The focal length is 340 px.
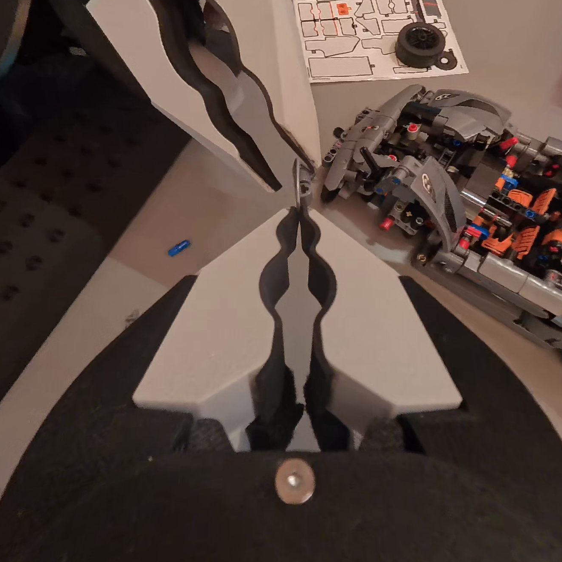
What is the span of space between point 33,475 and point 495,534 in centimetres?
6.7

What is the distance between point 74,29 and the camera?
0.13 meters

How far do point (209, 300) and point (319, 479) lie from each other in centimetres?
4.9

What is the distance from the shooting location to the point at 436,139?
24.3cm

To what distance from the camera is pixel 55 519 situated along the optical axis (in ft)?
0.17

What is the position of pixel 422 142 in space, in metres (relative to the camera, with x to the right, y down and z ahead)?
(0.110, -0.110, 0.250)

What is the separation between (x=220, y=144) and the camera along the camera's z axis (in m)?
0.14

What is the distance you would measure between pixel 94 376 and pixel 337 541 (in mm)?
53

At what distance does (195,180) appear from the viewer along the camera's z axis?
26.6 cm

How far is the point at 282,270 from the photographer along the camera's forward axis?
4.09 inches

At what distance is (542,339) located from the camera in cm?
21.7

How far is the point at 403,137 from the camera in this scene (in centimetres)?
25.2

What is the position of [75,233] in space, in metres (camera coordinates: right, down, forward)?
(-0.137, -0.035, 0.236)

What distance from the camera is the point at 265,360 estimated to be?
7.4 cm

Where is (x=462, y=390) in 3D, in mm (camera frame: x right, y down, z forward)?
(35, 20, 67)
